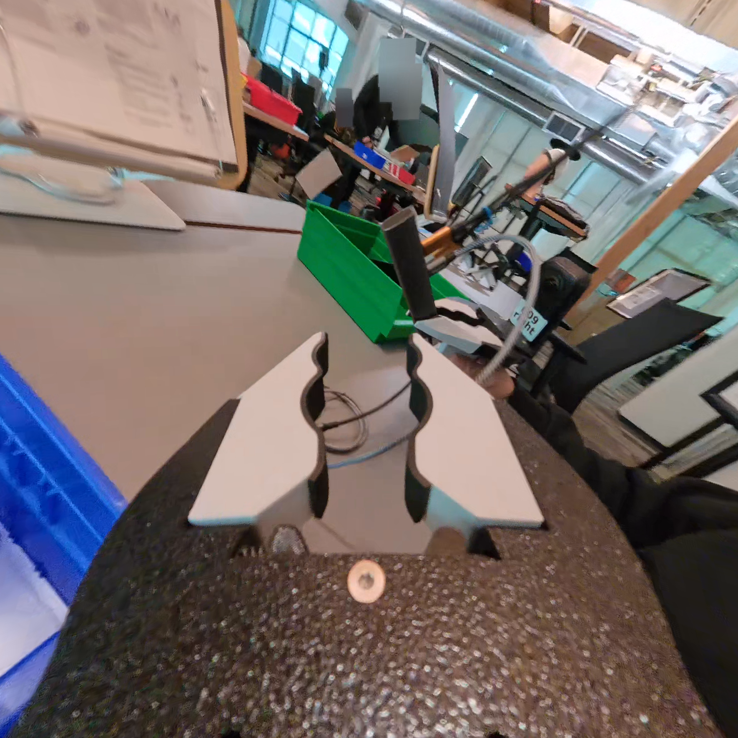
farther item, the spot at pixel (406, 231) vs the spot at pixel (478, 491) = spot at pixel (406, 231)
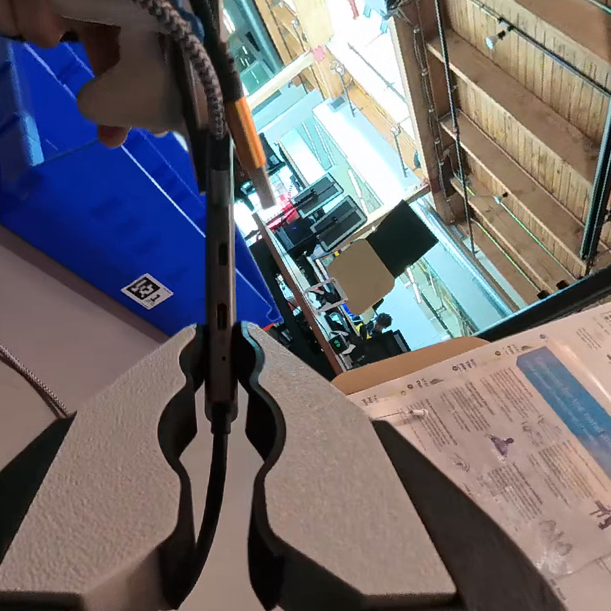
farther item, the spot at pixel (361, 242) vs the spot at pixel (249, 237) = spot at pixel (249, 237)
